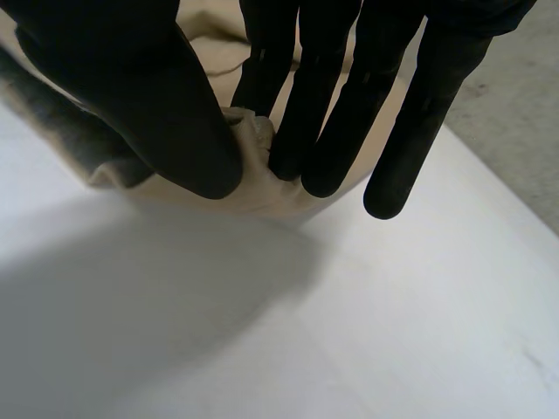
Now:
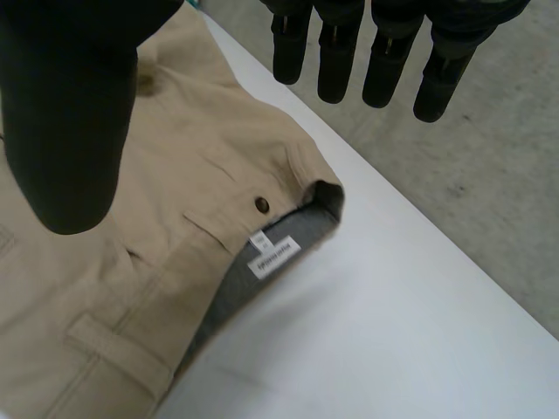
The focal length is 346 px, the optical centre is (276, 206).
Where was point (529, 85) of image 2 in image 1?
out of view
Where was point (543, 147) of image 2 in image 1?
out of view
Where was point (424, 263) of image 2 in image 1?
[441, 161]
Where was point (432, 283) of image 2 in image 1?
[449, 181]
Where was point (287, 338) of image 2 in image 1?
[312, 222]
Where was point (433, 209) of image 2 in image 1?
[448, 111]
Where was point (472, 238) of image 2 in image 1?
[486, 141]
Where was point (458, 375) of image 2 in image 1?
[475, 265]
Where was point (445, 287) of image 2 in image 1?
[461, 186]
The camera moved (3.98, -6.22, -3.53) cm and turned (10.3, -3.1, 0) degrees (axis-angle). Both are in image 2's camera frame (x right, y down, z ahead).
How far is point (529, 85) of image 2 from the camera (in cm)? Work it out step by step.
In image 1: out of view, so can't triangulate
Depth by eye ≈ 50.2 cm
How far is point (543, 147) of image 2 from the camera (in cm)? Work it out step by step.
In image 1: out of view, so can't triangulate
Depth by eye ≈ 50.4 cm
